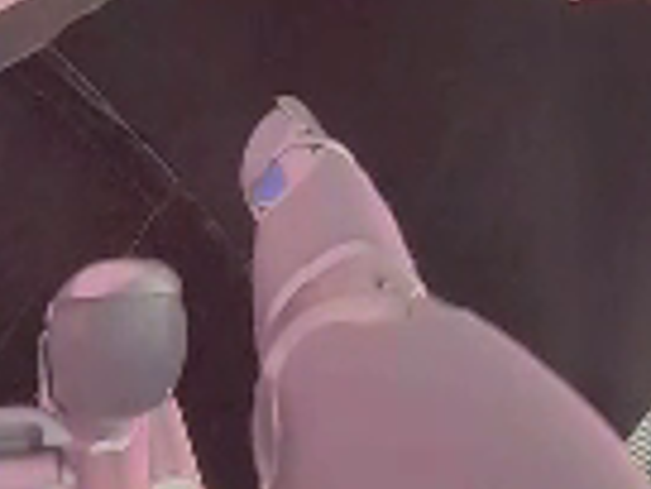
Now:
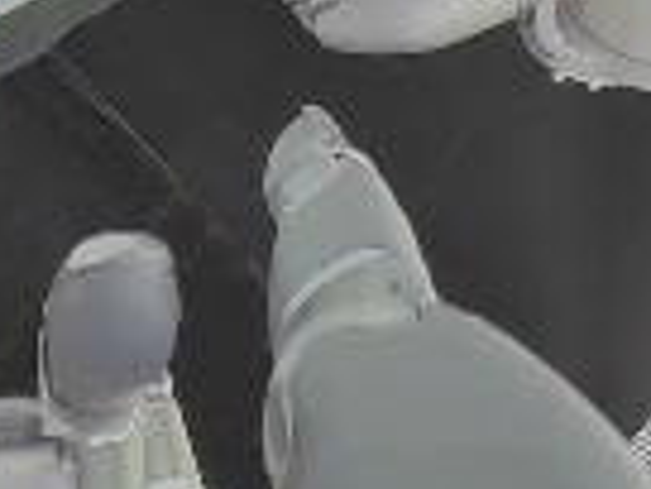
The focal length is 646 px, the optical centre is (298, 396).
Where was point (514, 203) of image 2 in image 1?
[510, 199]
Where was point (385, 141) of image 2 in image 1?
[367, 133]
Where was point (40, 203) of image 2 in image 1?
[36, 199]
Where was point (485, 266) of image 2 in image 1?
[477, 261]
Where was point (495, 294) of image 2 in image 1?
[486, 289]
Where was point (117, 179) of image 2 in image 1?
[113, 176]
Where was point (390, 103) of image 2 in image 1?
[386, 99]
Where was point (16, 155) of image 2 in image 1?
[12, 152]
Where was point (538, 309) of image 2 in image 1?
[534, 305]
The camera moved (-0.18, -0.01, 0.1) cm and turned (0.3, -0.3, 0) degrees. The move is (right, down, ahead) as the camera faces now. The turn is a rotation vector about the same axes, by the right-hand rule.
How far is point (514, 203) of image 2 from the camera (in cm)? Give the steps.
Match in image 1: (510, 199)
Lens distortion: too large to triangulate
Depth ≈ 111.2 cm
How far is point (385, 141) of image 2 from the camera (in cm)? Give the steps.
Match in image 1: (367, 133)
Lens distortion: too large to triangulate
Depth ≈ 105.6 cm
